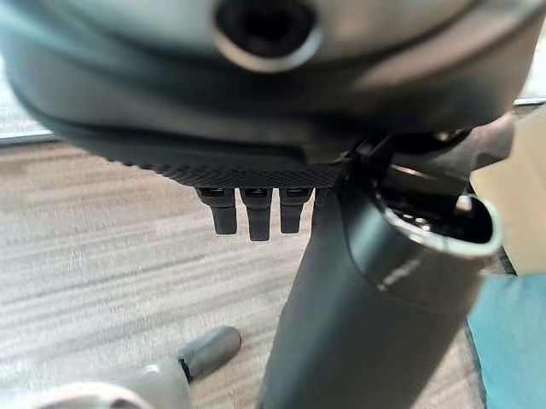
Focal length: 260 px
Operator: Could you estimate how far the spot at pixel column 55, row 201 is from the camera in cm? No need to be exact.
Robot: 54
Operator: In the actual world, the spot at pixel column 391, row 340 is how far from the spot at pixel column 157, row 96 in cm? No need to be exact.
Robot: 8
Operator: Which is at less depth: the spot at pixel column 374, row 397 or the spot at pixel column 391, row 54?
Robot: spot at pixel column 391, row 54
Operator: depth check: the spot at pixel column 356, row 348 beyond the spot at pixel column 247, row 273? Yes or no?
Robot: No.
